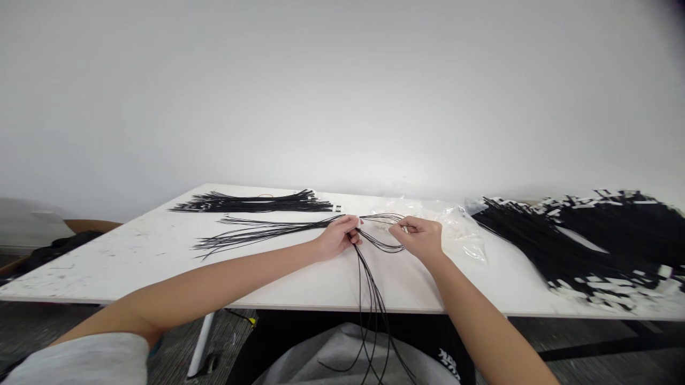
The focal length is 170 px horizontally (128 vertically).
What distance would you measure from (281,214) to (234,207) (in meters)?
0.130

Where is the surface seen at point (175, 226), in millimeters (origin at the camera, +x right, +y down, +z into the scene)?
(-380, 104, 368)

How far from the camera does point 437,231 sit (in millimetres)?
274

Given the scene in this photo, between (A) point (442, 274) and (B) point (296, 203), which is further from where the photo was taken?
(B) point (296, 203)

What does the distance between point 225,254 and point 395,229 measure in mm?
318

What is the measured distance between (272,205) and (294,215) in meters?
0.080

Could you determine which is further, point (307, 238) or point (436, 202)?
point (436, 202)

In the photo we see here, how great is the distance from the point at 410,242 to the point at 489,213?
0.407 metres

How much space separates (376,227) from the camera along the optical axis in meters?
0.434

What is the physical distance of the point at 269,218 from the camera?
0.422m

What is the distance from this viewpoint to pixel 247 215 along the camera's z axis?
42.4 centimetres

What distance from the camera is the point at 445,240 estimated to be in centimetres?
38.7

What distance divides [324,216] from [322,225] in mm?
38

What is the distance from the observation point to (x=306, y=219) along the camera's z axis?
16.90 inches

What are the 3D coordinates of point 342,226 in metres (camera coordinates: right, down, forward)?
(-0.013, 0.093, 0.329)

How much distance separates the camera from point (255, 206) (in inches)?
18.18

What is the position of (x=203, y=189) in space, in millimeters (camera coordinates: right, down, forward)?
(-452, -6, 521)

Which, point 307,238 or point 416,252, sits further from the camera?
point 307,238

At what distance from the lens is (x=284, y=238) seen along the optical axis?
0.364 m

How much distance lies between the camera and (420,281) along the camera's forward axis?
0.305 m

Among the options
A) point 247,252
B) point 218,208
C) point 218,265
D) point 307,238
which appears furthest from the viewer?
point 218,208

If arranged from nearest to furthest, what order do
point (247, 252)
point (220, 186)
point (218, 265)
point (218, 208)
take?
1. point (218, 265)
2. point (247, 252)
3. point (218, 208)
4. point (220, 186)

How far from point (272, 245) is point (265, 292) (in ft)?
0.354
